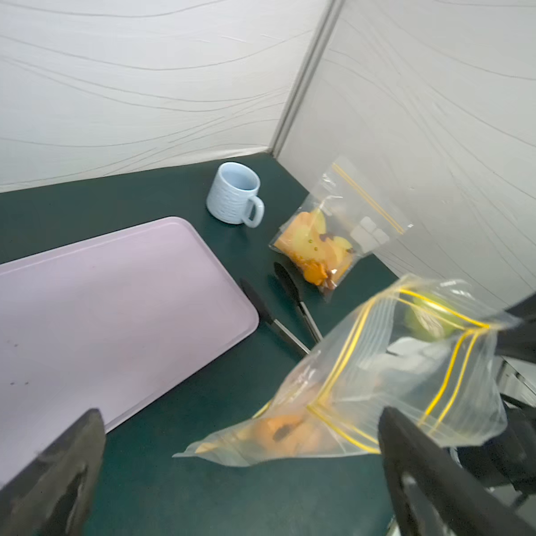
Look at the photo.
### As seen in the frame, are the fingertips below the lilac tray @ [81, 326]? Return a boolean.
True

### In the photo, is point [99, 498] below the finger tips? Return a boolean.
True

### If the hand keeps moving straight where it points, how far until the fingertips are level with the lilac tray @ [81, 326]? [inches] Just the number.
10.6

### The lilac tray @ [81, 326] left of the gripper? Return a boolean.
True

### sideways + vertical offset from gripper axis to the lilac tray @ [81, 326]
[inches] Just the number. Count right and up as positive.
[-8.7, -7.0]

